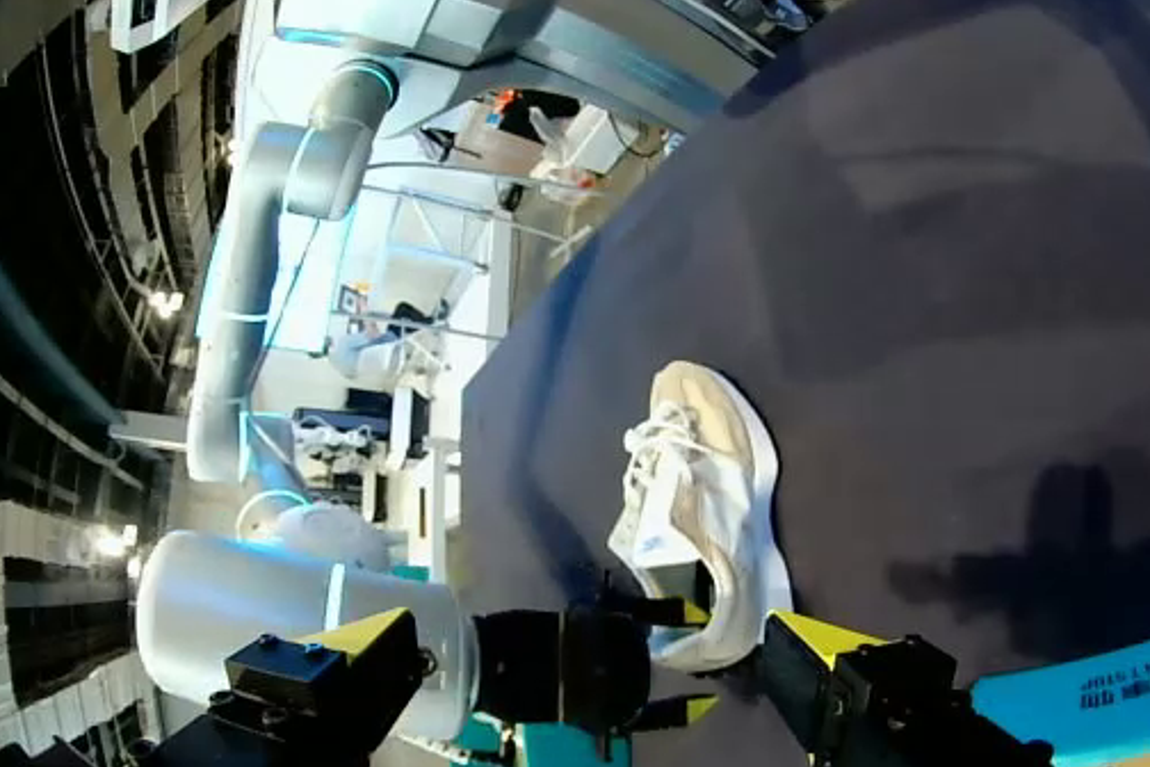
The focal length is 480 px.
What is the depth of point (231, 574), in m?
0.196
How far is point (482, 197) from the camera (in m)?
3.543
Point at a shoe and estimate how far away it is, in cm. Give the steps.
Location: (699, 480)
Endpoints: (617, 524), (769, 508)
Apparent size = √((769 − 617)² + (524 − 508)²) = 153 px
Real size ≈ 12.9 cm
Distance = focal length × real size / apparent size = 480 × 12.9 / 153 = 40.5 cm
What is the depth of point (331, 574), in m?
0.228
